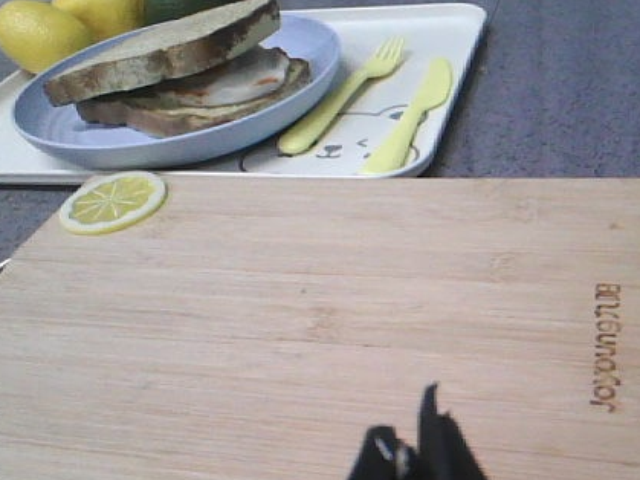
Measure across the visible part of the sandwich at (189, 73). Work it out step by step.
Physical size ≈ 14.1 cm
Endpoints: (75, 106), (278, 48)
Size in the image = √((278 - 75)² + (106 - 48)²) = 211 px
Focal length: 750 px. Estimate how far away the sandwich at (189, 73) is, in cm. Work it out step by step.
Distance from the camera = focal length × physical size / size in the image = 750 × 14.1 / 211 = 50.1 cm
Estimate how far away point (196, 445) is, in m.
0.280
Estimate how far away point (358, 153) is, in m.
0.466
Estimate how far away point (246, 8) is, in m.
0.487
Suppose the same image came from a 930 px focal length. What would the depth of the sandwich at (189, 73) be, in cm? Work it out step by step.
Distance from the camera = focal length × physical size / size in the image = 930 × 14.1 / 211 = 62.1 cm
